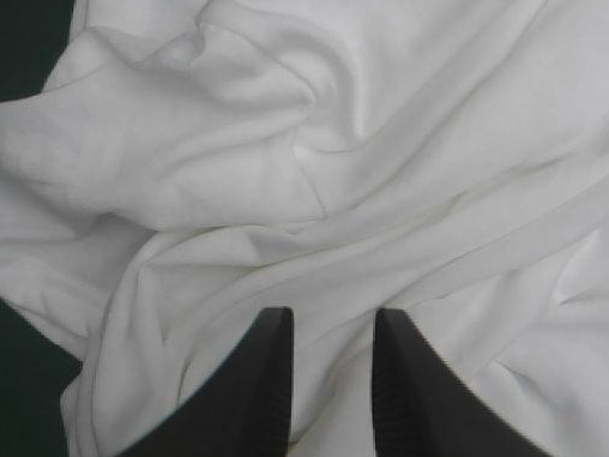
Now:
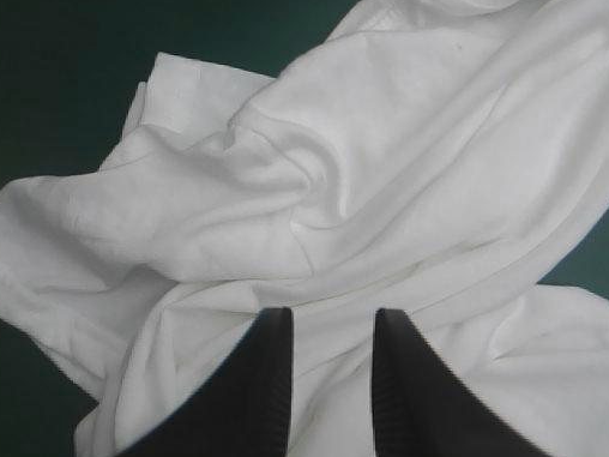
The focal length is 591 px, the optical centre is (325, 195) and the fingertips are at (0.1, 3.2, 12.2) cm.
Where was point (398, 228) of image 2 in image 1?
[434, 151]
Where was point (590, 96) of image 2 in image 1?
out of view
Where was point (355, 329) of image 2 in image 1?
[381, 282]
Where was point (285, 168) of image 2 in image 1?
[280, 78]
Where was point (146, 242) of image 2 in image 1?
[109, 186]
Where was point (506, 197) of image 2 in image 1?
[580, 100]
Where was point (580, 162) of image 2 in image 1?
out of view
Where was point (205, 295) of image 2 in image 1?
[191, 247]
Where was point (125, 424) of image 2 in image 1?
[105, 410]
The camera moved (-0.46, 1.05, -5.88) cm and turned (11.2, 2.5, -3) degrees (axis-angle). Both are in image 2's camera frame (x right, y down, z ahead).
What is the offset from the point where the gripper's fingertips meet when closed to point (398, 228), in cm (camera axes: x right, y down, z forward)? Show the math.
Same point in image 1: (434, 151)
Lens distortion: small
Without the rotation = (434, 151) rotated by (-11.2, -2.5, 3) degrees = (407, 272)
Shift in y = 272 - 228 = 44 px
Pixels from centre = 272 - 195 = 77 px
Depth = (focal length * move down - pixels from centre * move ahead) / shift = (591 * 1.05 - 77 * (-5.88)) / 44 = (620.55 - (-452.76)) / 44 = 1073.31 / 44 = 24.4 cm
Right of the camera = (x - centre x) * depth / focal length = (398 - 325) * 24.4 / 591 = 3.0 cm
Down from the camera = (y - centre y) * depth / focal length = (228 - 195) * 24.4 / 591 = 1.4 cm
Offset = (right, down, depth) - fingertips = (3.0, 1.4, 24.4) - (0.1, 3.2, 12.2) = (2.9, -1.8, 12.2) cm
Between the fingers? no
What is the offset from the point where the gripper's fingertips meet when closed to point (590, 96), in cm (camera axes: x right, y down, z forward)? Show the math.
Same point in image 1: out of view, so can't triangulate
Depth by eye ~ 25.4 cm
Right of the camera = (x - centre x) * depth / focal length = (590 - 325) * 25.4 / 591 = 11.4 cm
Down from the camera = (y - centre y) * depth / focal length = (96 - 195) * 25.4 / 591 = -4.3 cm
Offset = (right, down, depth) - fingertips = (11.4, -4.3, 25.4) - (0.1, 3.2, 12.2) = (11.3, -7.5, 13.2) cm
Between the fingers? no
